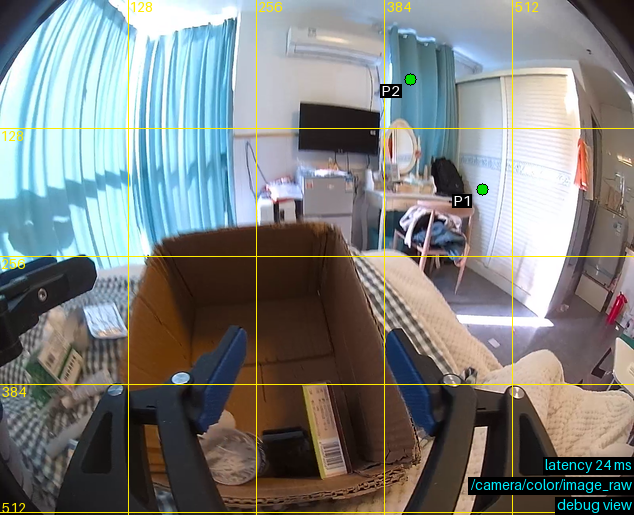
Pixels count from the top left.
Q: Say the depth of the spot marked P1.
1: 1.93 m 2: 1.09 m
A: 1
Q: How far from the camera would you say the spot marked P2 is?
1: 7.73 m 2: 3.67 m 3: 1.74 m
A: 3
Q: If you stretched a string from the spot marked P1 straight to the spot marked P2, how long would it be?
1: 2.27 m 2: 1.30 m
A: 2
